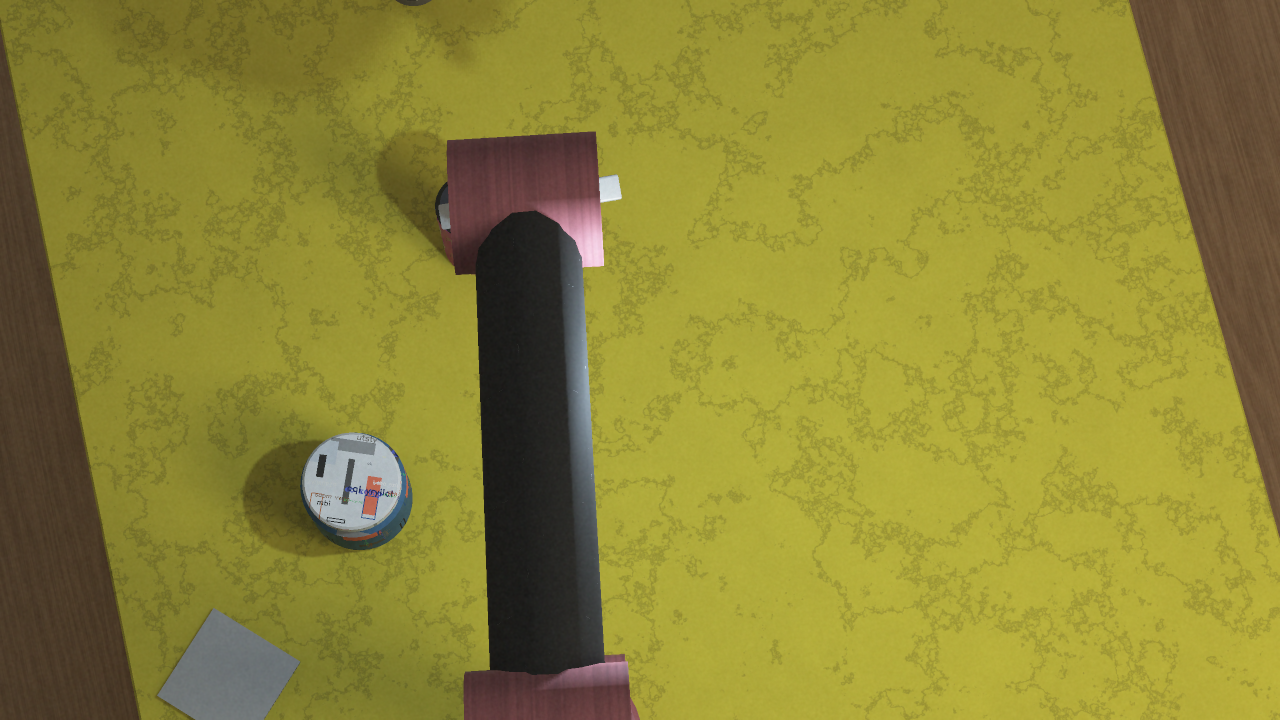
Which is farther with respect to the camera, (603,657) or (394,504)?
(394,504)

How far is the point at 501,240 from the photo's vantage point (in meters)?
2.017

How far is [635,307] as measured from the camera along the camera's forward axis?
2621 mm

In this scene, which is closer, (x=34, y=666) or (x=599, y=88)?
(x=599, y=88)

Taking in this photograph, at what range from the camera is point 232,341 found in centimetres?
261.4

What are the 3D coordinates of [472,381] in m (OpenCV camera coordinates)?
(-0.140, 0.018, 2.607)

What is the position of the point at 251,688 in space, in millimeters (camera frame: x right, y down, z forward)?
(-318, 269, 2550)

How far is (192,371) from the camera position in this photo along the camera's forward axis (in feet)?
8.560

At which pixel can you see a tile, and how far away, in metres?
(228,673), 2.553 metres

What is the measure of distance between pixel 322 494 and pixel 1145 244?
28.51 inches

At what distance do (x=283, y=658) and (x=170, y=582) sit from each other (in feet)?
0.375

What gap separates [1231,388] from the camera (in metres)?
2.607

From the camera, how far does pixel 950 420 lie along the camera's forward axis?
2.601 metres

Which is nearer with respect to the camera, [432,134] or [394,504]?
[394,504]

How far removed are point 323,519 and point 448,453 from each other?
150mm

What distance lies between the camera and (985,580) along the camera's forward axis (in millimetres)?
2573

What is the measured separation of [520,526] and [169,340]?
784 mm

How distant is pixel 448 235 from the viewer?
2514 mm
